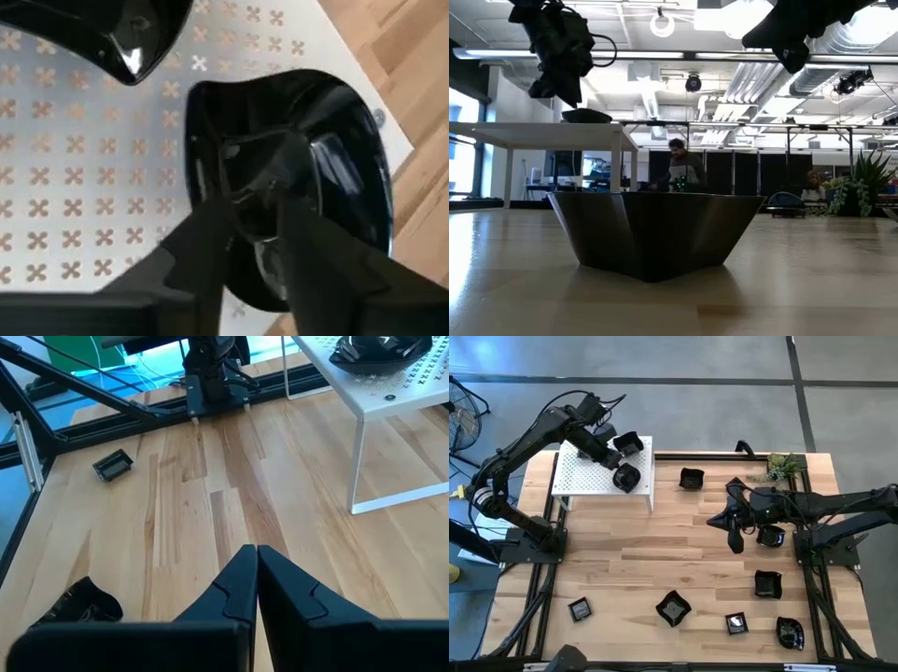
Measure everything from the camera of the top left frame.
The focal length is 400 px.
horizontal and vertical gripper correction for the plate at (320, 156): right: 0.023 meters; up: 0.006 meters
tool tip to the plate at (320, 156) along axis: 0.031 meters
